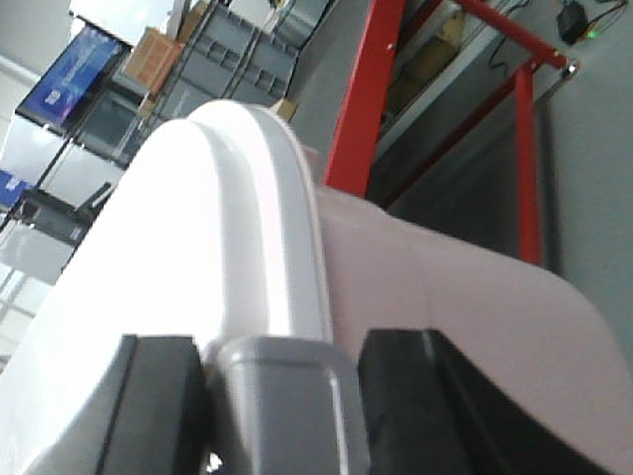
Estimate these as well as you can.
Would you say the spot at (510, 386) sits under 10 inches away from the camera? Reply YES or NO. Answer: YES
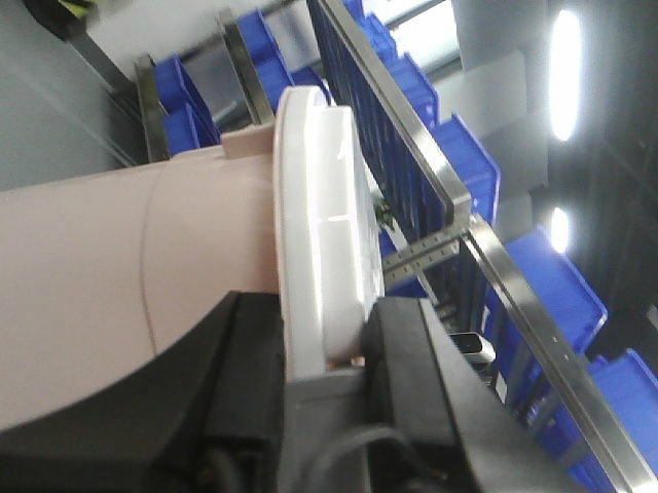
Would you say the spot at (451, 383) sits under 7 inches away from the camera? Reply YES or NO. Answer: YES
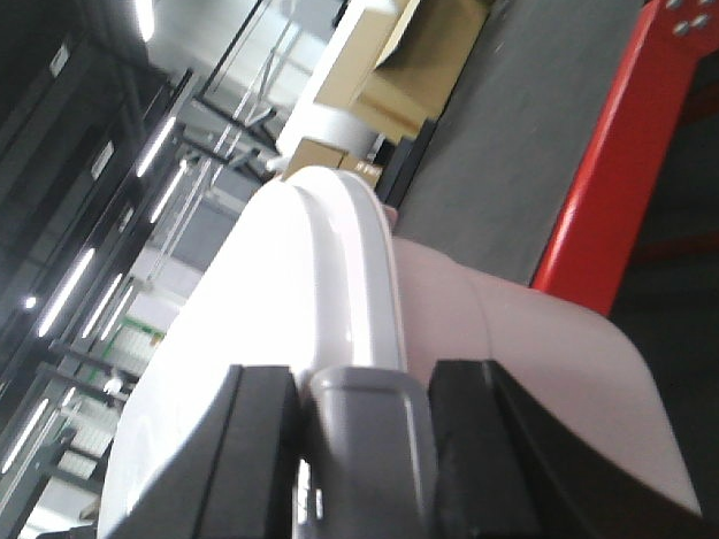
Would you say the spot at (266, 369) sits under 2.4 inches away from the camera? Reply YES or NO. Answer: NO
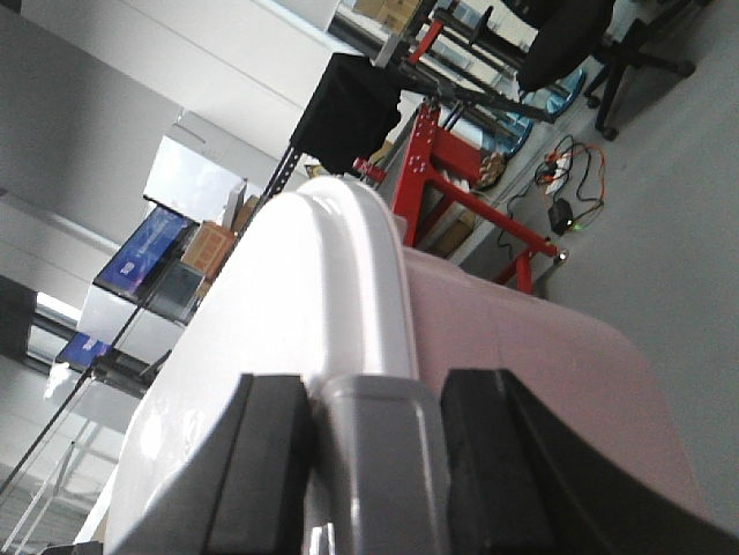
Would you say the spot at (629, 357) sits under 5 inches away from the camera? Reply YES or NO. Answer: NO
